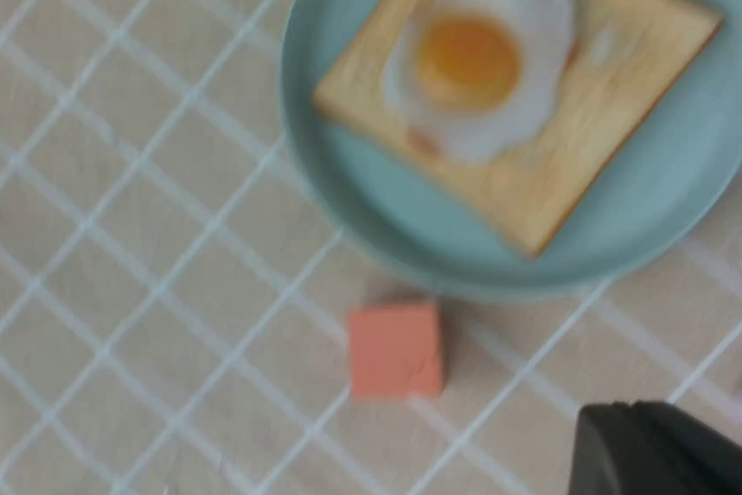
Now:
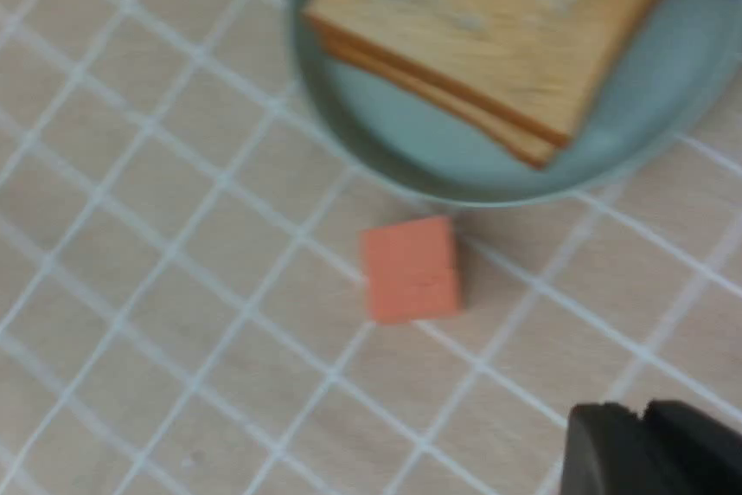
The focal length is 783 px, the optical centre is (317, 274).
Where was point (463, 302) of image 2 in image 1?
[445, 377]
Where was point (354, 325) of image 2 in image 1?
[334, 386]
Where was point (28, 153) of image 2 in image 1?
[17, 171]
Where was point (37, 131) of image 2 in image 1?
[27, 149]
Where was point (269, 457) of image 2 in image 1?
out of view
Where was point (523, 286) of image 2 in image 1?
[505, 371]
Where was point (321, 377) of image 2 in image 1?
[301, 432]
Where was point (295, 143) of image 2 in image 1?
[289, 194]
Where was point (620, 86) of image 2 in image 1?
[622, 179]
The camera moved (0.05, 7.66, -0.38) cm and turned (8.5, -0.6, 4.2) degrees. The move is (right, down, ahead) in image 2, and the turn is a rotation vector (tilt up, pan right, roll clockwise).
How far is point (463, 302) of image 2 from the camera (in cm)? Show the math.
In image 1: (445, 377)
Lens distortion: small
With the camera's turn undone = (445, 377) rotated by (-8.5, 0.6, -4.2) degrees = (469, 488)
Parallax in y = 488 - 302 = 186 px
Pixels from centre = 488 - 274 = 214 px
Depth = (focal length · move down - pixels from centre · move ahead) / parallax = (783 · 7.66 - 214 · (-0.38)) / 186 = (5997.78 - (-81.32)) / 186 = 6079.1 / 186 = 32.7 cm
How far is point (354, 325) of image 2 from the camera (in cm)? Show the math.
In image 1: (334, 386)
Lens distortion: small
With the camera's turn undone = (334, 386) rotated by (-8.5, 0.6, -4.2) degrees = (356, 506)
Parallax in y = 506 - 325 = 181 px
Pixels from centre = 506 - 274 = 232 px
Depth = (focal length · move down - pixels from centre · move ahead) / parallax = (783 · 7.66 - 232 · (-0.38)) / 181 = (5997.78 - (-88.16)) / 181 = 6085.94 / 181 = 33.6 cm
